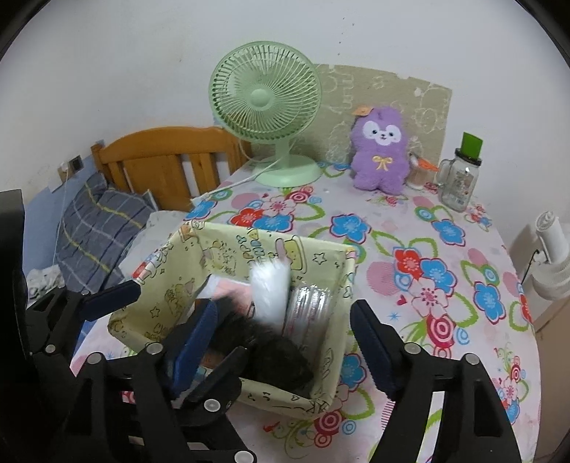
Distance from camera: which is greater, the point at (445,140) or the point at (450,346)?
The point at (445,140).
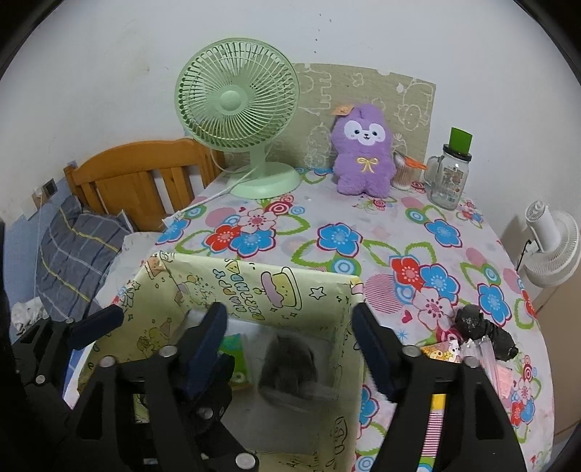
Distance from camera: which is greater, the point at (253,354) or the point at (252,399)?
The point at (253,354).
